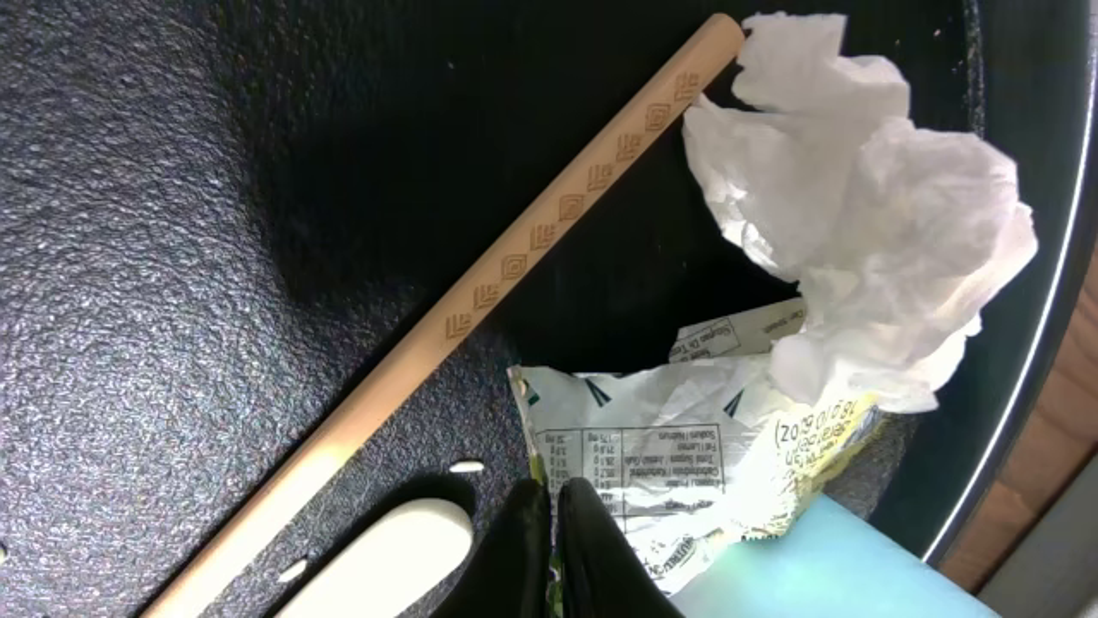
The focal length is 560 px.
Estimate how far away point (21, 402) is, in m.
0.083
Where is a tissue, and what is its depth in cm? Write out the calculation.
Location: (863, 203)
Opposite edges: (696, 105), (967, 335)
Span in the image = √((967 - 696)² + (335 - 105)²) = 355 px
Real span ≈ 5.5 cm
Distance from the camera = focal length · real span / span in the image = 560 · 5.5 / 355 = 8.7 cm
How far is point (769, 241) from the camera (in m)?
0.094
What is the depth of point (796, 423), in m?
0.100
